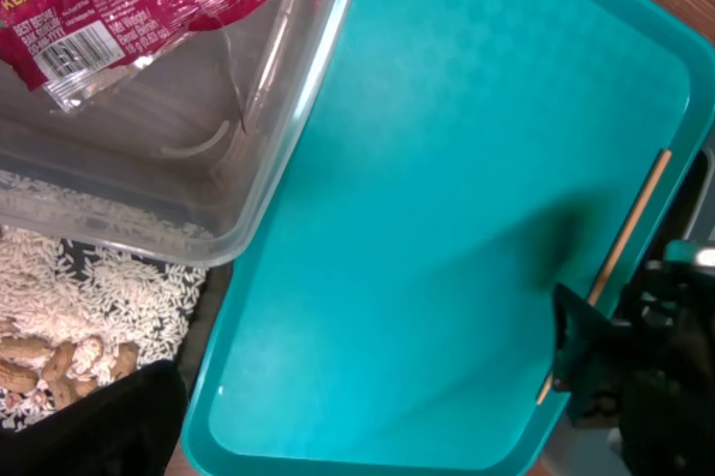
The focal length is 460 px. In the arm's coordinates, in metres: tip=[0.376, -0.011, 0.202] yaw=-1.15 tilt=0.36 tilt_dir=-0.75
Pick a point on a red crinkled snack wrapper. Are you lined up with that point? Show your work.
Red crinkled snack wrapper: at (68, 19)
Spot straight below the gripper: (293, 177)
Gap right in the image ≈ -0.094 m
Gap up in the image ≈ 0.084 m
Image right, in the arm's axes = (cos(yaw), sin(yaw)) = (cos(-1.15), sin(-1.15)) = (0.408, -0.913)
Image up, in the arm's axes = (-sin(yaw), cos(yaw)) = (0.913, 0.408)
Move = gap right × image right + gap up × image up = -0.094 × (0.408, -0.913) + 0.084 × (0.913, 0.408) = (0.038, 0.120) m
Goal = tip + move = (0.376, -0.011) + (0.038, 0.120) = (0.414, 0.109) m
Distance to move = √(0.038² + 0.120²) = 0.126 m
Lined up (within 0.02 m)? 0.126 ≥ 0.02, so no
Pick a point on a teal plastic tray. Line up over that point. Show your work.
Teal plastic tray: at (517, 79)
Spot straight below the gripper: (293, 177)
Gap right in the image ≈ 0.151 m
Gap up in the image ≈ 0.058 m
Image right, in the arm's axes = (cos(yaw), sin(yaw)) = (cos(-1.15), sin(-1.15)) = (0.408, -0.913)
Image up, in the arm's axes = (-sin(yaw), cos(yaw)) = (0.913, 0.408)
Move = gap right × image right + gap up × image up = 0.151 × (0.408, -0.913) + 0.058 × (0.913, 0.408) = (0.115, -0.114) m
Goal = tip + move = (0.376, -0.011) + (0.115, -0.114) = (0.491, -0.125) m
Distance to move = √(0.115² + (-0.114)²) = 0.162 m
Already lined up (within 0.02 m)? 0.162 ≥ 0.02, so no
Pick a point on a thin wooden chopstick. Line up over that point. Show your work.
Thin wooden chopstick: at (664, 156)
Spot straight below the gripper: (293, 177)
Gap right in the image ≈ 0.287 m
Gap up in the image ≈ 0.001 m
Image right, in the arm's axes = (cos(yaw), sin(yaw)) = (cos(-1.15), sin(-1.15)) = (0.408, -0.913)
Image up, in the arm's axes = (-sin(yaw), cos(yaw)) = (0.913, 0.408)
Move = gap right × image right + gap up × image up = 0.287 × (0.408, -0.913) + 0.001 × (0.913, 0.408) = (0.118, -0.262) m
Goal = tip + move = (0.376, -0.011) + (0.118, -0.262) = (0.494, -0.273) m
Distance to move = √(0.118² + (-0.262)²) = 0.287 m
Already lined up (within 0.02 m)? 0.287 ≥ 0.02, so no
